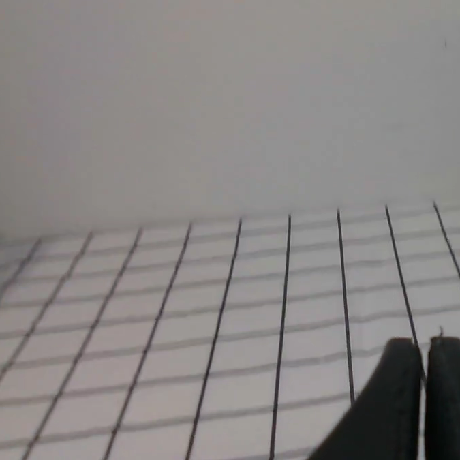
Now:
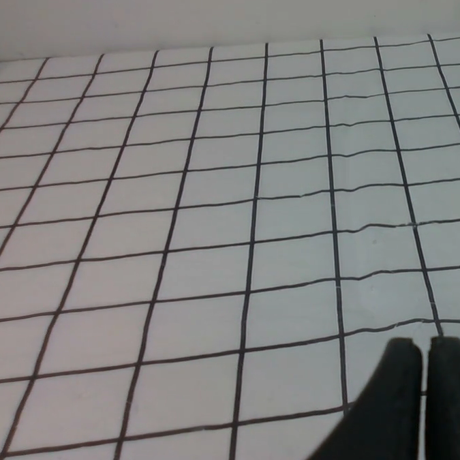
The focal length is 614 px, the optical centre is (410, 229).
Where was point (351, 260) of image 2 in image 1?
hidden
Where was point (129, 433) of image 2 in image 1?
out of view
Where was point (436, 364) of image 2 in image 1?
on the gripper
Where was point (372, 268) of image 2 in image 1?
hidden
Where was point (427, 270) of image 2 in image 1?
hidden
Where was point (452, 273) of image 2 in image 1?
out of view
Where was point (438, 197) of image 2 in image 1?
hidden
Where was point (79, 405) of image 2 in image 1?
out of view
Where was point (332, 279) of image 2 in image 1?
hidden
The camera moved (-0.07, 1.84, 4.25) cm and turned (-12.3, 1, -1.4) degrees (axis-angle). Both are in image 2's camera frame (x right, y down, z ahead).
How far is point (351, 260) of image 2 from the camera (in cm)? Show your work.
Same point in image 1: hidden, so can't triangulate
Depth: about 34.6 cm
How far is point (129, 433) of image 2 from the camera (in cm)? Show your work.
Same point in image 1: out of view, so can't triangulate
Depth: about 26.9 cm
